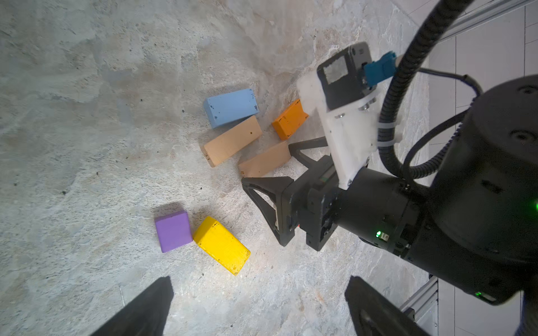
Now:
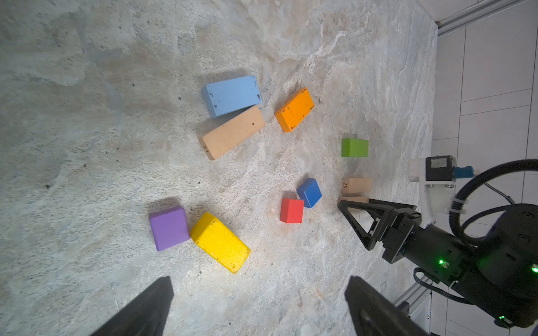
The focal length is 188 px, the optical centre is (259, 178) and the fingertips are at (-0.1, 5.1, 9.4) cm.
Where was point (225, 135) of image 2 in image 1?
[225, 143]
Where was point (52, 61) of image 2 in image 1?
[71, 81]
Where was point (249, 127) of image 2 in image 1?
[247, 136]
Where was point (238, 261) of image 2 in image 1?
[239, 263]
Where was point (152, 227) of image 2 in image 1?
[157, 230]
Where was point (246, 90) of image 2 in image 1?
[244, 102]
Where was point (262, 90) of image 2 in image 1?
[259, 101]
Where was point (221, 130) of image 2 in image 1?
[221, 139]
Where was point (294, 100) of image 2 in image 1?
[289, 109]
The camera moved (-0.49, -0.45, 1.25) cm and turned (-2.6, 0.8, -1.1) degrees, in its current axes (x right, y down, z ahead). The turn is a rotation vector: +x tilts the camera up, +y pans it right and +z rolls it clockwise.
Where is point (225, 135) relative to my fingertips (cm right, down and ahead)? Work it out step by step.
Match in image 1: (225, 143)
Lens distortion: small
Without the rotation = (225, 143) rotated by (2.6, -0.8, 1.1) degrees = (223, 133)
Disparity in x = 223 - 225 = -2 px, too small to triangulate
Estimated depth ≈ 19.7 cm
Right of the camera ≈ -3.5 cm
Down from the camera ≈ -4.2 cm
From the fingertips = (right, down, depth) - fingertips = (-3.5, -4.2, 19.7) - (-0.1, 5.1, 9.4) = (-3.4, -9.3, 10.3) cm
If I closed now, would that point be between the fingertips? no
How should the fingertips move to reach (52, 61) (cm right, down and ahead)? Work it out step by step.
Match in image 1: (71, 81)
Lens distortion: small
Without the rotation = (71, 81) rotated by (2.6, -0.8, 1.1) degrees = (63, 65)
Disparity in x = 63 - 52 = 11 px
Pixels from centre = 63 - 259 = -196 px
Depth = (focal length · move right - pixels from centre · move ahead) / disparity = (188 · (-0.49) - (-196) · 1.25) / 11 = (-92.12 - (-245)) / 11 = 152.88 / 11 = 13.9 cm
Right of the camera ≈ -15.3 cm
Down from the camera ≈ -8.2 cm
From the fingertips = (right, down, depth) - fingertips = (-15.3, -8.2, 13.9) - (-0.1, 5.1, 9.4) = (-15.2, -13.3, 4.5) cm
If I closed now, would that point be between the fingertips? no
